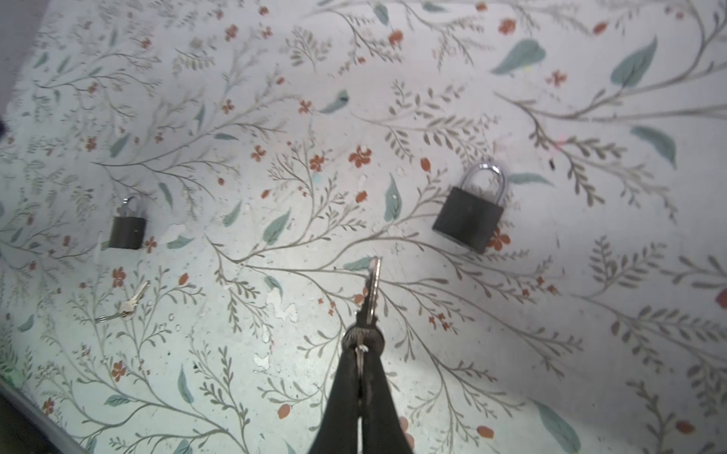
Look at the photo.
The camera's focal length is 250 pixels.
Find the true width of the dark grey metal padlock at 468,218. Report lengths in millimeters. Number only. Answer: 31
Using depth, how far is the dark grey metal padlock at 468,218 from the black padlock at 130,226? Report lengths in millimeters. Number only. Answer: 290
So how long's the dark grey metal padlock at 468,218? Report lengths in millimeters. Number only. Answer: 53
